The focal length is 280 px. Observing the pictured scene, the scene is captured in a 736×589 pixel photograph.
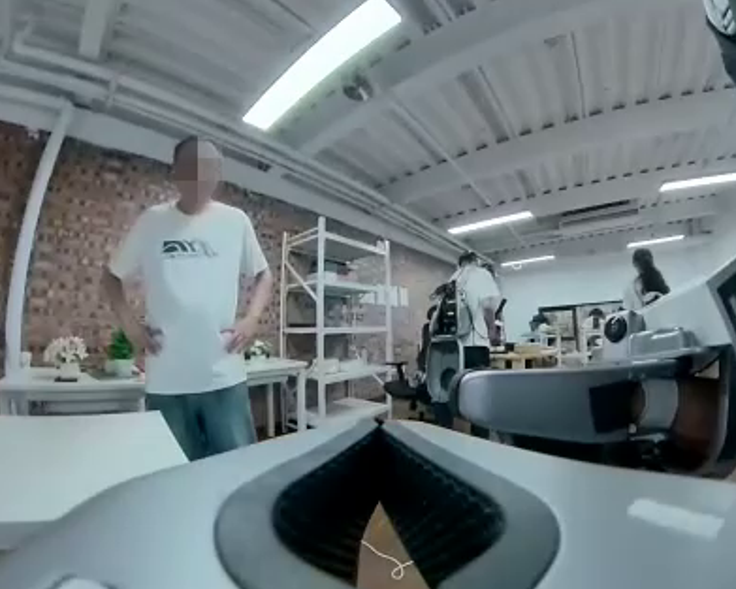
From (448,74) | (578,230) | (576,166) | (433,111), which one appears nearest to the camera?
(448,74)

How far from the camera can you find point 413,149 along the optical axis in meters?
2.626

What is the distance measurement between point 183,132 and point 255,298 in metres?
1.757

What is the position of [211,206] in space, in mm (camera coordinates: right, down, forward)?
(-609, -343, 997)

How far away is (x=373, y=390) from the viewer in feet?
10.646

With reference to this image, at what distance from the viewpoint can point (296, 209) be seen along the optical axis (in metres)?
2.727

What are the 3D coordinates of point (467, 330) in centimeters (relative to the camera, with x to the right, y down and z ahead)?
(67.1, 24.3, 183.7)

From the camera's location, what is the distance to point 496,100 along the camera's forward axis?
6.224ft

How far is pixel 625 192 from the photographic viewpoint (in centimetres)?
272.5

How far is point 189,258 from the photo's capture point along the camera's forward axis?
911 millimetres

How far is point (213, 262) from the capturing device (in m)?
0.965

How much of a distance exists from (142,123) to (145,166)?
360mm

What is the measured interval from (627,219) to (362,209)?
3.829 meters

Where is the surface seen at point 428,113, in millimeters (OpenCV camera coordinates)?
(504, -1525, 2115)

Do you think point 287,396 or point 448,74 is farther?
point 287,396

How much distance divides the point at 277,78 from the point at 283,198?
1.396 metres

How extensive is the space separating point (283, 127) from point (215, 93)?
663 millimetres

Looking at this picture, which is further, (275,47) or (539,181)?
(539,181)

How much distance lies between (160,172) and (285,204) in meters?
1.151

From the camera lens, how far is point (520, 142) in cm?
228.6

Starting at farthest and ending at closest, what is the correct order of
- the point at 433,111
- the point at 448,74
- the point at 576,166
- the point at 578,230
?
1. the point at 578,230
2. the point at 576,166
3. the point at 433,111
4. the point at 448,74

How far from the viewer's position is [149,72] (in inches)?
56.68
